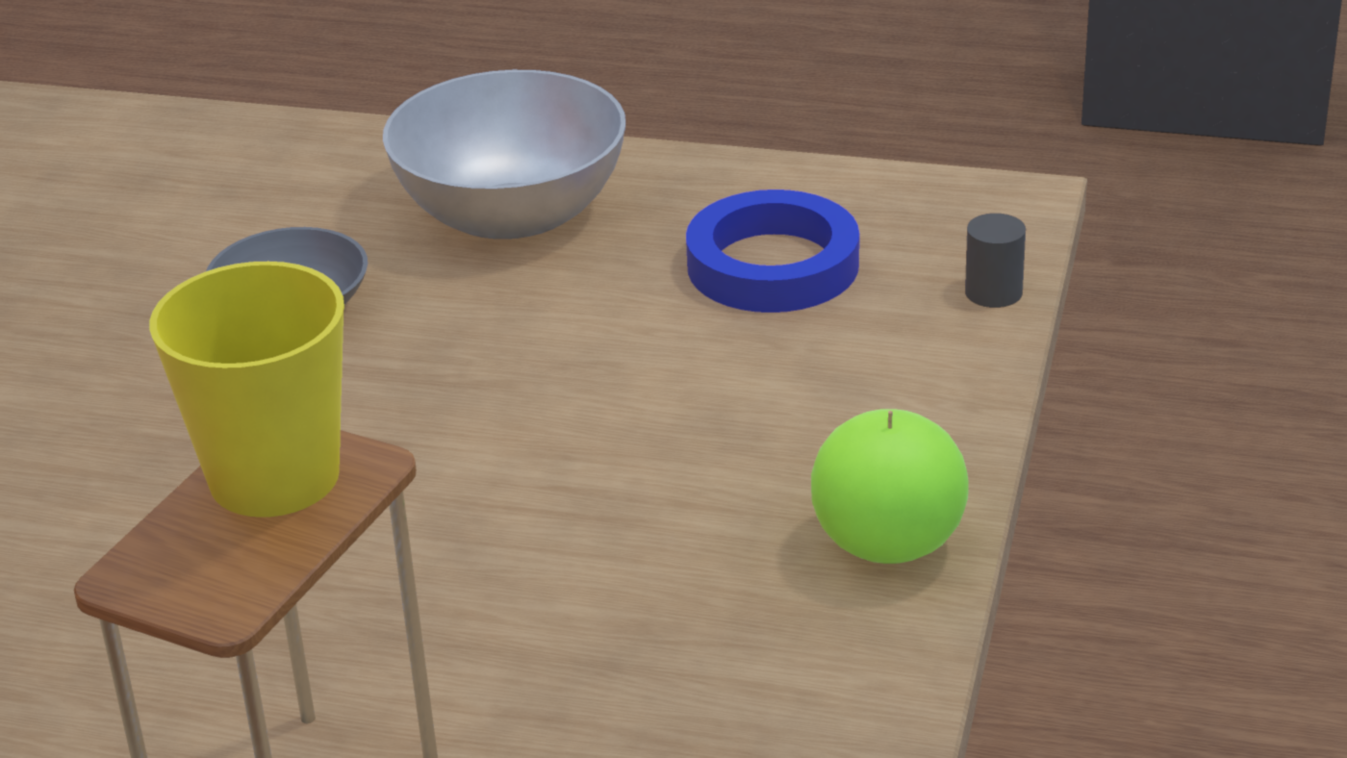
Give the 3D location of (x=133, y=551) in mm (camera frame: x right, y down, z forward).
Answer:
(-234, 75, 1056)

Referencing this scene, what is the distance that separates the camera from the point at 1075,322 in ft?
9.12

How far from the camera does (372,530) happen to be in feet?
4.45

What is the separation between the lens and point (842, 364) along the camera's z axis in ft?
4.82

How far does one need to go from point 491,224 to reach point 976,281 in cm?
31.0

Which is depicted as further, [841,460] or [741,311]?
[741,311]

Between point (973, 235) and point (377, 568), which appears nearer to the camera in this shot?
point (377, 568)

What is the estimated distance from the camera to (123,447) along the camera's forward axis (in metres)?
1.43

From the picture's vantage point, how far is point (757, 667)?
4.099ft

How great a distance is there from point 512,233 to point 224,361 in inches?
19.67

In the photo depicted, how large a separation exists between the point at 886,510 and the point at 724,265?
11.90 inches

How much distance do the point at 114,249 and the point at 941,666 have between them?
2.191 feet

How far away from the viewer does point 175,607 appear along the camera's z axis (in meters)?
1.02

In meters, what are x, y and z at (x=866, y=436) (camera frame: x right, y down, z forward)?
(0.101, 0.030, 1.281)

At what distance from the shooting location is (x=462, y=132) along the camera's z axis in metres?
1.66

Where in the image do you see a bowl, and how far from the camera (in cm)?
(506, 150), 166.8 cm

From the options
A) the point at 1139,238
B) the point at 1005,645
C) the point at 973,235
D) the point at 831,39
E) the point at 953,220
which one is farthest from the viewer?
the point at 831,39

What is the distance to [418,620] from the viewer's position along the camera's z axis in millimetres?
1149
